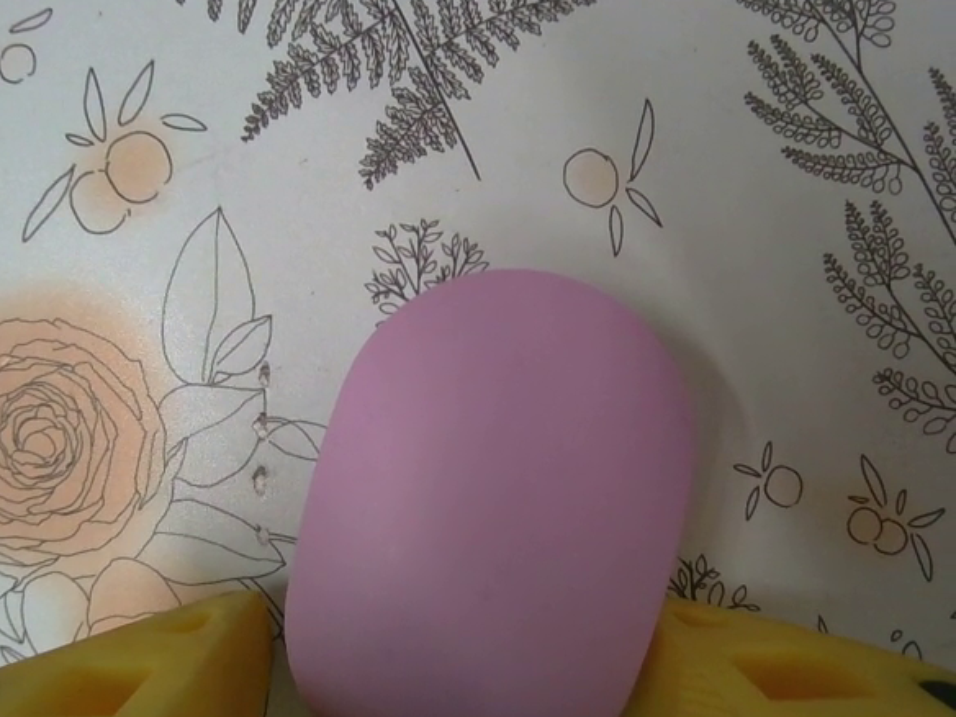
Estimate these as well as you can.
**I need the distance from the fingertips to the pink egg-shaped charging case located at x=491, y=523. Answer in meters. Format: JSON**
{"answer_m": 0.028}

